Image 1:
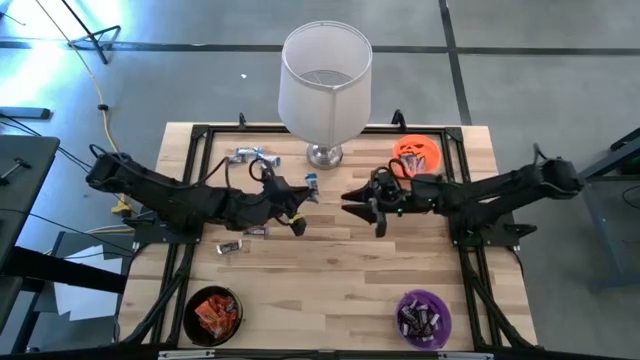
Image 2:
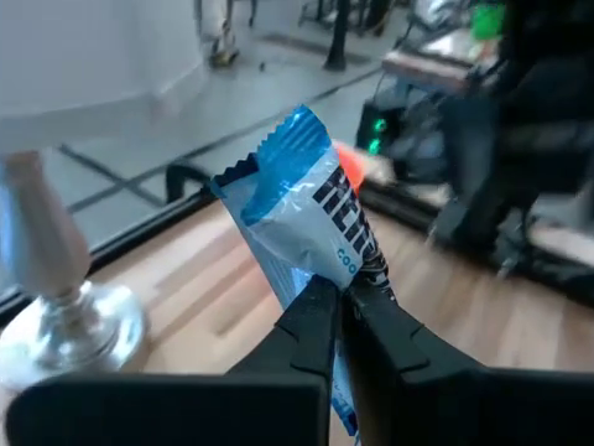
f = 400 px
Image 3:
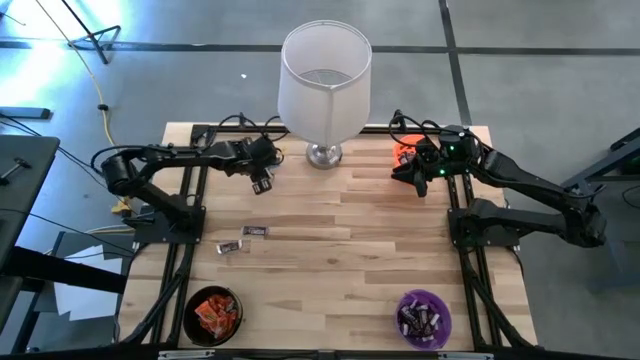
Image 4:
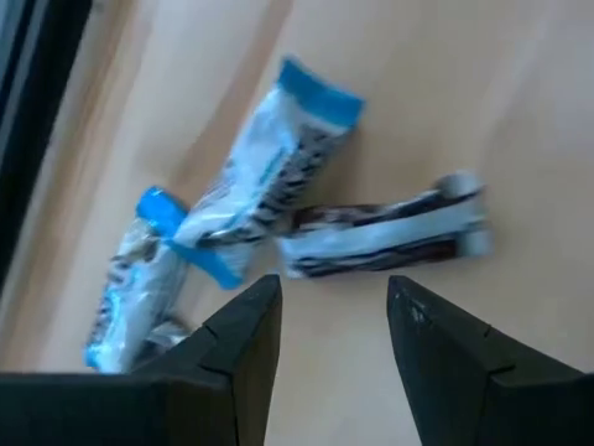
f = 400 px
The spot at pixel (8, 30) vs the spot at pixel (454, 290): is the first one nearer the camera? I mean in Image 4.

No

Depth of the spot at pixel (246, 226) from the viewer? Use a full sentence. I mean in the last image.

The depth of the spot at pixel (246, 226) is 14.6 centimetres.

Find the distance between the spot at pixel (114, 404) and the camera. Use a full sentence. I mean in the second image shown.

The distance between the lens and the spot at pixel (114, 404) is 3.5 centimetres.

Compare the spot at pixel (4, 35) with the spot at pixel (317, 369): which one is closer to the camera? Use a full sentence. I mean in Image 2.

From the camera's viewpoint, the closer of the spot at pixel (4, 35) and the spot at pixel (317, 369) is the spot at pixel (317, 369).

